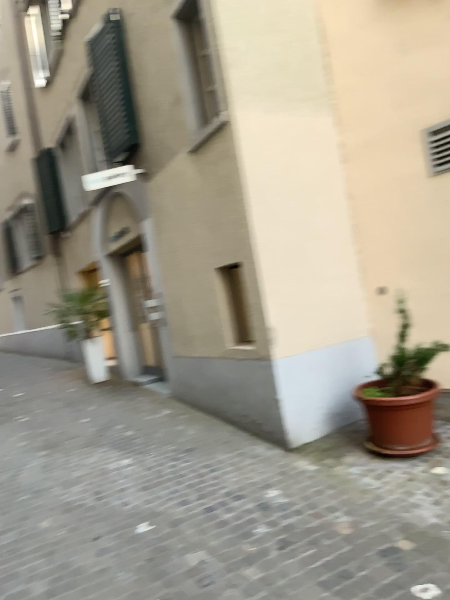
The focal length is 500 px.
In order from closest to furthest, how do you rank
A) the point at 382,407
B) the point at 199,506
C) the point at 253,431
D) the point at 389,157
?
1. the point at 199,506
2. the point at 382,407
3. the point at 389,157
4. the point at 253,431

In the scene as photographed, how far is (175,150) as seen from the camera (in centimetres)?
493

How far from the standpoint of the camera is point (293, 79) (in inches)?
170

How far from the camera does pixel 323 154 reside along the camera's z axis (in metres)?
4.43

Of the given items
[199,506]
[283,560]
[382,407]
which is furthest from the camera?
[382,407]

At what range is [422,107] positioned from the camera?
3.82 metres

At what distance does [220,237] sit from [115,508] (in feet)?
7.55

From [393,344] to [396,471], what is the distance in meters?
1.24

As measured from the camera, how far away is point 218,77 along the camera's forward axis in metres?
4.07

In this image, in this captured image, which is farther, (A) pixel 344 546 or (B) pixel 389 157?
(B) pixel 389 157

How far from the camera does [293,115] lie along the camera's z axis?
4.31m

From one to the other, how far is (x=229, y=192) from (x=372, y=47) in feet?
5.37

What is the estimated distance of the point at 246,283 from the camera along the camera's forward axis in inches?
165

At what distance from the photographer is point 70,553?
9.34 feet

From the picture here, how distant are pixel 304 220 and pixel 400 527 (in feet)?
8.11

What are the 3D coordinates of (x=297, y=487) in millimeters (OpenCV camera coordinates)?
(465, 1226, 3268)

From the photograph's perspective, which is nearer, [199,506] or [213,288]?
[199,506]

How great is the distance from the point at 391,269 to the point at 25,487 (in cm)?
338

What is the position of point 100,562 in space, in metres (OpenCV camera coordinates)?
(-0.67, 1.42, 2.71)

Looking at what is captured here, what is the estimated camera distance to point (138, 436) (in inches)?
187

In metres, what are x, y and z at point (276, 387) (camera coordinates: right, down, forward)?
(0.40, 0.69, 3.94)

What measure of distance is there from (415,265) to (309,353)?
110 cm

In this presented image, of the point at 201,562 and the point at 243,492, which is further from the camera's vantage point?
the point at 243,492
